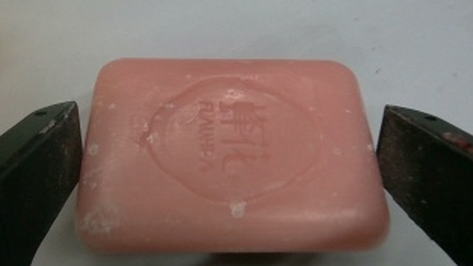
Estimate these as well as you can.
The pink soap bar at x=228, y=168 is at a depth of 7.4 centimetres.
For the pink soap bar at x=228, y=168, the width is 4.6 centimetres.
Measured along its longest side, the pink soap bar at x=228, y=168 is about 6.8 centimetres.
